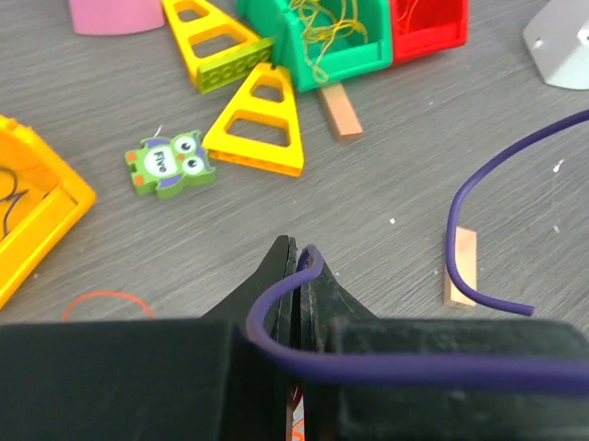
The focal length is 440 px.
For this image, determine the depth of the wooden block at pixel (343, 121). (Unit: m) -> Roughly 0.453 metres.
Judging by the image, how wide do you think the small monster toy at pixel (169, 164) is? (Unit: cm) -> Roughly 6.6 centimetres.
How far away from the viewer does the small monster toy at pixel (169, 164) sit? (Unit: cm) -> Roughly 38.1 centimetres.
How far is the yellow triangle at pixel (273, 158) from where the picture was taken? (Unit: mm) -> Roughly 409 millimetres.
